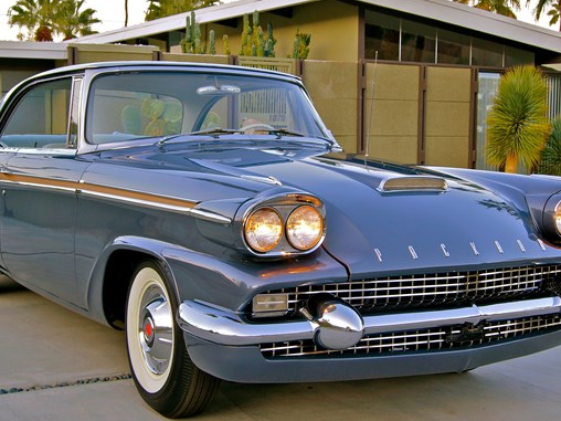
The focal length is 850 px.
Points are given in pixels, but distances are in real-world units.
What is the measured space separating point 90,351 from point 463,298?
213 centimetres

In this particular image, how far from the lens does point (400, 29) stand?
1718 centimetres

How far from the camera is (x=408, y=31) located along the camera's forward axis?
17.3m

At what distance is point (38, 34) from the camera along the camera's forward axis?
3981 cm

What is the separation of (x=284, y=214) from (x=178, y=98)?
5.58 feet

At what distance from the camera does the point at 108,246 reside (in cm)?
374

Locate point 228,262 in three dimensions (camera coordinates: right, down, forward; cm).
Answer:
(-19, 19, 304)

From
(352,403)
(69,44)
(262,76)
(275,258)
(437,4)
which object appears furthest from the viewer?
(437,4)

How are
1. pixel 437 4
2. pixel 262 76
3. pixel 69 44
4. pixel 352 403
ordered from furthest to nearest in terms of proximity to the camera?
pixel 437 4
pixel 69 44
pixel 262 76
pixel 352 403

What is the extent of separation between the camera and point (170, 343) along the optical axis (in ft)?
11.1

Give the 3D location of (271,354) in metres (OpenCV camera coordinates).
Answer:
(-0.03, 0.51, 3.02)

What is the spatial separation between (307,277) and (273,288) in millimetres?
131

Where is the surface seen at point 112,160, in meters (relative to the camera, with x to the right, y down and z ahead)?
(-0.81, -0.24, 4.06)

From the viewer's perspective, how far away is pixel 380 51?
55.4ft

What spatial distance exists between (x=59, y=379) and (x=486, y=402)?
1.99 metres

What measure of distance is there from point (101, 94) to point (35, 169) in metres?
0.58

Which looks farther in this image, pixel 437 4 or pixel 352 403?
pixel 437 4

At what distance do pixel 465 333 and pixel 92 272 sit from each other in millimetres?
1721

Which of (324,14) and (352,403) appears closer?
(352,403)

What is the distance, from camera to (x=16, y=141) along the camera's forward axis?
526 cm

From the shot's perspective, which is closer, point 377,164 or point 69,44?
point 377,164

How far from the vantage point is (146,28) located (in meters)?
21.9

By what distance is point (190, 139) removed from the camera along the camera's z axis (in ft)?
14.1
